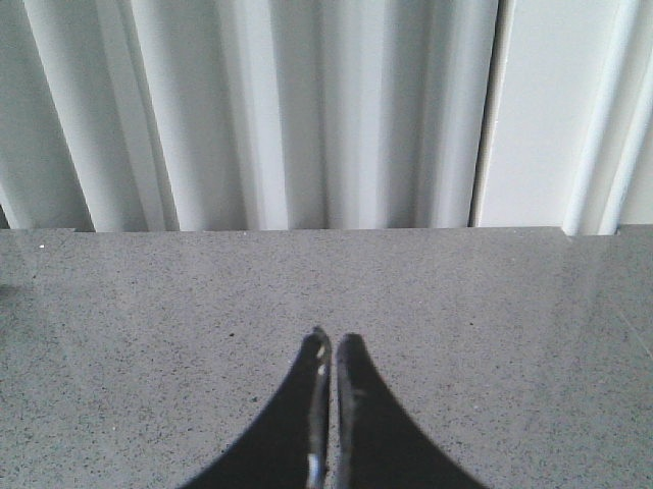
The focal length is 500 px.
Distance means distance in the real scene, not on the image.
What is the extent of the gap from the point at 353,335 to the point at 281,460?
43.8 cm

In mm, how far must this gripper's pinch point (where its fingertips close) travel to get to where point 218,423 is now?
357

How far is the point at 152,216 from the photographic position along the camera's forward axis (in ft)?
2.394

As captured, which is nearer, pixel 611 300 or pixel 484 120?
pixel 611 300

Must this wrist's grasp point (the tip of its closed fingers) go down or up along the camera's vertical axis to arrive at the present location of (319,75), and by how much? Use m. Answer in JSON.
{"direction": "up", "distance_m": 0.225}

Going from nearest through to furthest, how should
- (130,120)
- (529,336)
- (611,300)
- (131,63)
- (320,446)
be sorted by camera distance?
1. (320,446)
2. (529,336)
3. (611,300)
4. (131,63)
5. (130,120)

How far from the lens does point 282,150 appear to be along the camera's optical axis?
64.8 cm

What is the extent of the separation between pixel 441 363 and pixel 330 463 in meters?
0.407

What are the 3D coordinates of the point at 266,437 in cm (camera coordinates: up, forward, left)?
(-3.0, 7.4, 0.9)

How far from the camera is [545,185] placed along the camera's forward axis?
2.158 ft

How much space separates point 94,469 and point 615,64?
2.125 ft

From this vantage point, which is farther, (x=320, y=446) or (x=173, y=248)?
(x=173, y=248)

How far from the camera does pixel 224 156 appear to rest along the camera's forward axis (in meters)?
0.673

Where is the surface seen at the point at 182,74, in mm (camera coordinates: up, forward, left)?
(193, 608, 179)

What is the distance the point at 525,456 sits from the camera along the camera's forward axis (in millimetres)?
398

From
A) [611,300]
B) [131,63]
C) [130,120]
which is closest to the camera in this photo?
[611,300]

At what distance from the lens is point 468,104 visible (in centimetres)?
60.9

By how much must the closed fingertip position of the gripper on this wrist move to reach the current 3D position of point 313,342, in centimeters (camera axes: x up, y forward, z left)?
(0.8, -0.8, 0.4)

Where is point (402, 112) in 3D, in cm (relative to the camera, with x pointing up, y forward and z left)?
(15.2, 62.8, -9.1)

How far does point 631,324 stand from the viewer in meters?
0.522

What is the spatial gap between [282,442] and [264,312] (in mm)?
492

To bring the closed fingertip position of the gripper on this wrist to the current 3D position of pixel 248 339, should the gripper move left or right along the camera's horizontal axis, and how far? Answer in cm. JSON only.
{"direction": "left", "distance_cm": 8.6}

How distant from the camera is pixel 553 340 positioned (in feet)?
1.656

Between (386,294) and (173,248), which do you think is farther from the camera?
(173,248)

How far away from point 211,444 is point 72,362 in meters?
0.184

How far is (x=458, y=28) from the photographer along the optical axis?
0.563m

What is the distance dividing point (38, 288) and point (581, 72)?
687 mm
